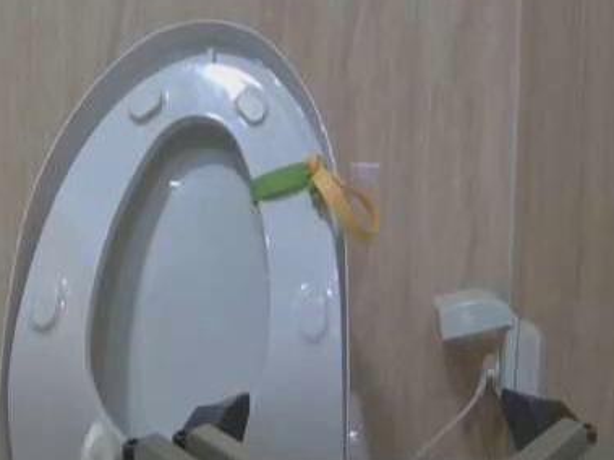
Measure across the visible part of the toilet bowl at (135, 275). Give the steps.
True span ≈ 37.7 cm
Edge pixels: (12, 285), (344, 259)
Span in the image = √((344 − 12)² + (285 − 259)²) = 333 px
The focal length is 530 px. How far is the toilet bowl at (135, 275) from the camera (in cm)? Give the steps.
Distance = focal length × true span / span in the image = 530 × 37.7 / 333 = 60.0 cm
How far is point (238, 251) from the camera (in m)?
0.652
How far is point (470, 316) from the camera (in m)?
0.781
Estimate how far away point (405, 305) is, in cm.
89.6
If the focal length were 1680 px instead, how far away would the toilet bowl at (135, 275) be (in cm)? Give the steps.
Distance = focal length × true span / span in the image = 1680 × 37.7 / 333 = 190.2 cm
